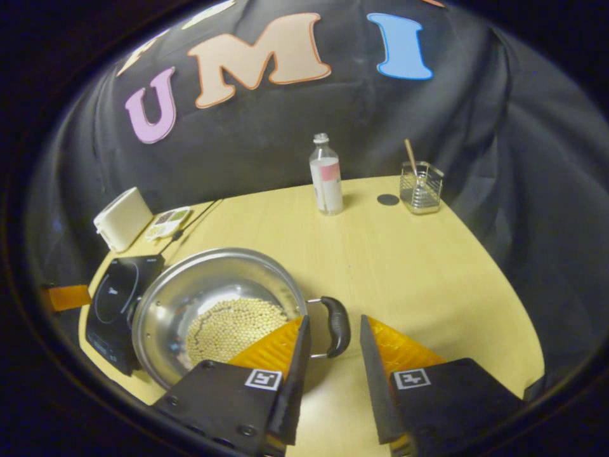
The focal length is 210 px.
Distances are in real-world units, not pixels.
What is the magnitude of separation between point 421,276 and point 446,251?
0.082 metres

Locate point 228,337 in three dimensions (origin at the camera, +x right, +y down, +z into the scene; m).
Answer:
(-0.122, 0.180, 0.248)

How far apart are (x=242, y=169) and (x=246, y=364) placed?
0.594 m

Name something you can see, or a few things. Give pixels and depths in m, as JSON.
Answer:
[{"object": "pot", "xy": [215, 304], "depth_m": 0.297}]

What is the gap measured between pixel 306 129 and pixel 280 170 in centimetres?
15.6

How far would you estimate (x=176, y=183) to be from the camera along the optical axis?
1.980ft

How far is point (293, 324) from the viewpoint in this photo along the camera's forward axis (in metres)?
0.128

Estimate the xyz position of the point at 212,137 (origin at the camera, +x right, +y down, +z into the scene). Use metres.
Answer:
(-0.280, -0.300, 0.499)

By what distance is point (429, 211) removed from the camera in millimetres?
372

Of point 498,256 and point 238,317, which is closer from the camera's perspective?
point 238,317

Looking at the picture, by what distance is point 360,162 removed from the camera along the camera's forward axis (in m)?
0.537

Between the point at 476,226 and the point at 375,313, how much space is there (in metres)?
0.619

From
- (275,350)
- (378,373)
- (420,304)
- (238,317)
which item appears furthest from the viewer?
(238,317)

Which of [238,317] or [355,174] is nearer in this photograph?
[238,317]

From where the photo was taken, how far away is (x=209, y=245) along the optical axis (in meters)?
0.452

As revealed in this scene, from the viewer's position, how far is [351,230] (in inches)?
15.49

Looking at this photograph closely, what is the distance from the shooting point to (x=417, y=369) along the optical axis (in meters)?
0.057

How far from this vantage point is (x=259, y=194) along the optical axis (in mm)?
620
